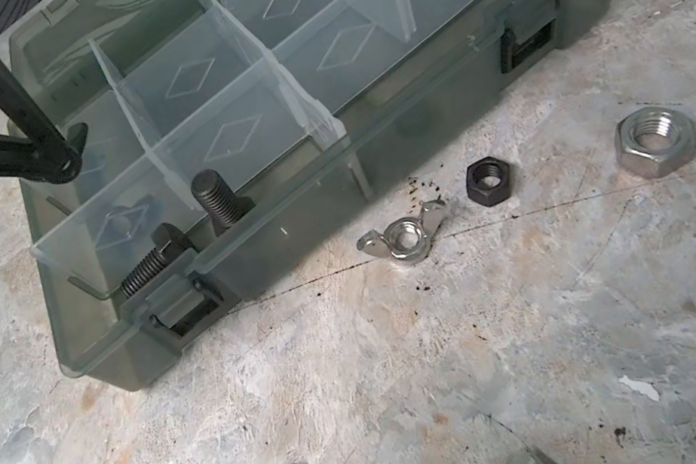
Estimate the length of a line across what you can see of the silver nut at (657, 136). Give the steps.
Real size ≈ 2.8 cm
Edge pixels: (657, 106), (657, 177)
Apparent size = 177 − 106 = 71 px
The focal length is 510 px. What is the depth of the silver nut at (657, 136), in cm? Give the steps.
Depth = focal length × real size ÷ apparent size = 510 × 2.8 ÷ 71 = 20.1 cm
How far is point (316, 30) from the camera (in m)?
0.245
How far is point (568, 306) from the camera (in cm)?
19.2
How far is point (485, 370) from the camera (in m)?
0.192
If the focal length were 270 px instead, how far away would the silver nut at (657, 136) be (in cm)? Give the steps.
Depth = focal length × real size ÷ apparent size = 270 × 2.8 ÷ 71 = 10.6 cm
